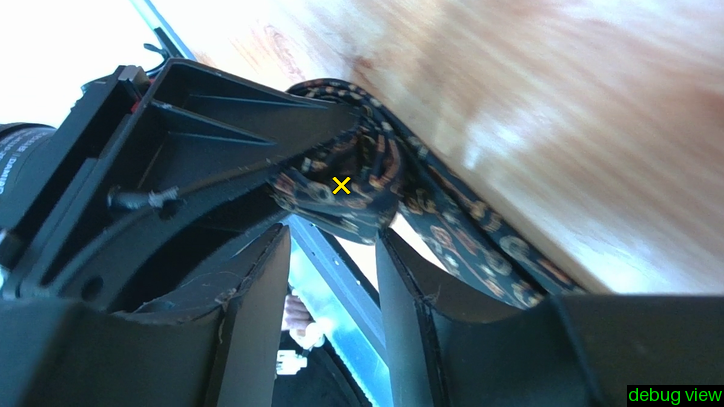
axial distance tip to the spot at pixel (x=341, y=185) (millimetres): 12
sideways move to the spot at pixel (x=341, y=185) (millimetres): right 4
